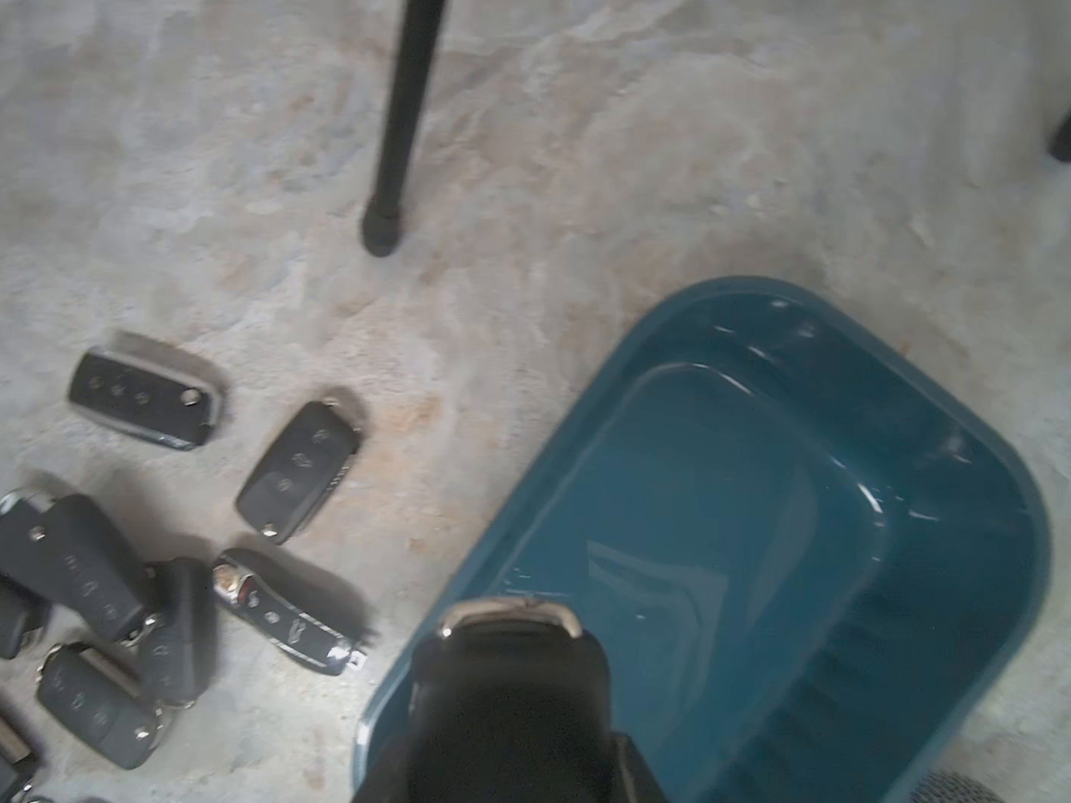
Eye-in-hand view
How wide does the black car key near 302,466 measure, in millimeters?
35 mm

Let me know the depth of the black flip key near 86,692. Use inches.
10.1 in

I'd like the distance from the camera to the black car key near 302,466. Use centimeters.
24.5 cm

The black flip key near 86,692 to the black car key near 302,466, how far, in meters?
0.156 m

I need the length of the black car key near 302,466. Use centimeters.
6.6 cm

